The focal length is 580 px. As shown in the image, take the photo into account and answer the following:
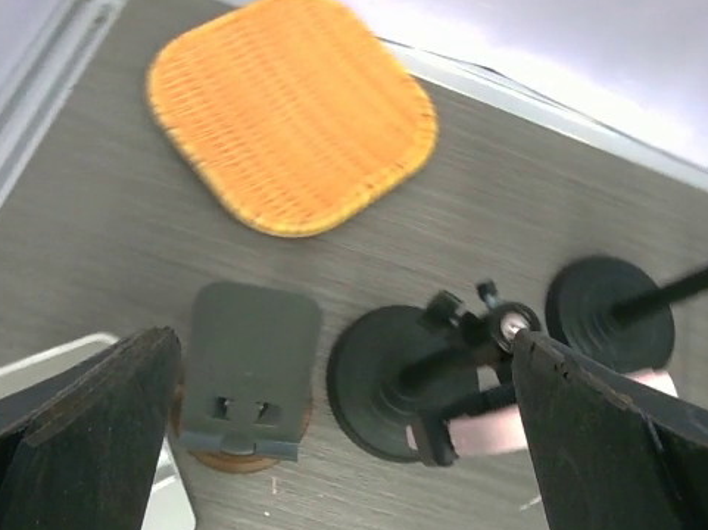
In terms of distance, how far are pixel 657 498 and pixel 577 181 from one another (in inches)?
19.07

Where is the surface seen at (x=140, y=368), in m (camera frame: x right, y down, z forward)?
(-0.045, 0.022, 0.122)

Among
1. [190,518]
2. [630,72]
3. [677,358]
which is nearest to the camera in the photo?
[190,518]

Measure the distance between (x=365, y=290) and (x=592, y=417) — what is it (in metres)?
0.341

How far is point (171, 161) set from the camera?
1.452 feet

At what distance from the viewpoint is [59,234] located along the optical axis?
1.327 ft

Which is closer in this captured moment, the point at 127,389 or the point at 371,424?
the point at 127,389

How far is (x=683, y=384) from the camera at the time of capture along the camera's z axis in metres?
0.472

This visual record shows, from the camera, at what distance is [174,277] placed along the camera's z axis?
1.351 ft

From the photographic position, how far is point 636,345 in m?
0.456

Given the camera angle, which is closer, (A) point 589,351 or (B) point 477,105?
(A) point 589,351

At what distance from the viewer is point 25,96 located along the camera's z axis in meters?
0.457

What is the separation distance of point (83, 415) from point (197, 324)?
209mm

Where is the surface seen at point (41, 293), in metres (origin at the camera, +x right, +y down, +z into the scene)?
(-0.210, 0.019, 0.388)

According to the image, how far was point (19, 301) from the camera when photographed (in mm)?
383

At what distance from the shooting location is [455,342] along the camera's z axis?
0.286 m

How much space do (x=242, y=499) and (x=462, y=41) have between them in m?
0.436

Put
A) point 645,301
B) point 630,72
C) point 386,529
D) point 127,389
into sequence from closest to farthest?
point 127,389 → point 386,529 → point 645,301 → point 630,72

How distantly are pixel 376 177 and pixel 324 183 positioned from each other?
41mm

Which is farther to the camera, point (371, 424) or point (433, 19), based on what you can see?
point (433, 19)

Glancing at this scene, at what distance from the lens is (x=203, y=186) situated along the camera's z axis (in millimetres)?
441

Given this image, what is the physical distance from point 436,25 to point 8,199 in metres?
0.385

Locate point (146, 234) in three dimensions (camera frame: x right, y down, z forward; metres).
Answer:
(-0.150, -0.022, 0.418)
